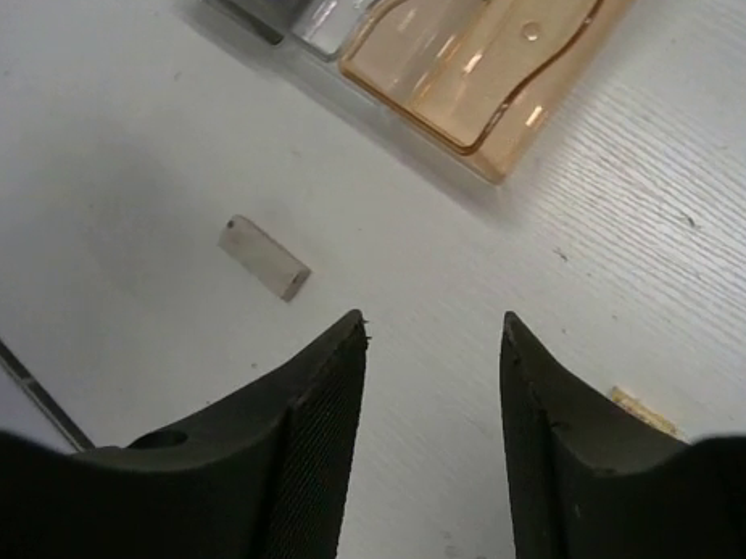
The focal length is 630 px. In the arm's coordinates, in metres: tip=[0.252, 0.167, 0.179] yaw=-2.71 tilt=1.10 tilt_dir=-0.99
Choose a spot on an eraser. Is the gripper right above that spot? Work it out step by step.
Eraser: pixel (265, 258)
Where the gripper would land: (542, 351)
Offset right in the image: about -0.147 m
Offset up in the image: about 0.050 m
Image right, in the arm's axes = (cos(yaw), sin(yaw)) = (cos(-2.71), sin(-2.71)) = (-0.908, -0.418)
Image up, in the arm's axes = (-sin(yaw), cos(yaw)) = (0.418, -0.908)
Move = offset right * image right + offset up * image up = -0.147 * (-0.908, -0.418) + 0.050 * (0.418, -0.908) = (0.154, 0.016) m
New position = tip + move = (0.252, 0.167) + (0.154, 0.016) = (0.406, 0.183) m
Distance to move = sqrt(0.154^2 + 0.016^2) = 0.155 m
Lined up (within 0.02 m)? 0.155 >= 0.02, so no
